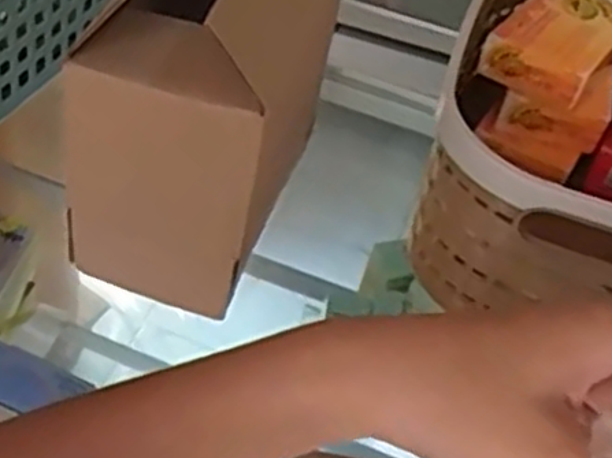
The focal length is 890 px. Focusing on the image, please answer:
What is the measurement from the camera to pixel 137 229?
38.6cm

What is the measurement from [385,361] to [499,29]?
242mm

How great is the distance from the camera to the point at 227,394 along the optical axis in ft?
0.94

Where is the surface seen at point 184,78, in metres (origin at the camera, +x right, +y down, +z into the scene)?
(-0.047, -0.057, 0.337)

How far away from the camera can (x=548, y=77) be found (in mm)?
460

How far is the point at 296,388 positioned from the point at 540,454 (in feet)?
0.24

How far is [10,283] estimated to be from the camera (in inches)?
22.75

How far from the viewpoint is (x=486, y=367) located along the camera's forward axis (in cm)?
28.4

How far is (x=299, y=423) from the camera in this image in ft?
0.94

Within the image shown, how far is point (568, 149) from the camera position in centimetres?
48.6

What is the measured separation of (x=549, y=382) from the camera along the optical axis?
286 mm

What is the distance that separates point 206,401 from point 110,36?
14.9cm

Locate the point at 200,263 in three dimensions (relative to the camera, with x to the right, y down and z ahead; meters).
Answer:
(-0.047, 0.015, 0.385)

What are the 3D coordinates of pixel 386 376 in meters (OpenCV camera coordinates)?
(0.023, 0.046, 0.283)

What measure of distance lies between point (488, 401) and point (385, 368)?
0.03 meters

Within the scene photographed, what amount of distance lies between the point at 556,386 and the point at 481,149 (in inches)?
4.82

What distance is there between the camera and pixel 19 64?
46.4 centimetres
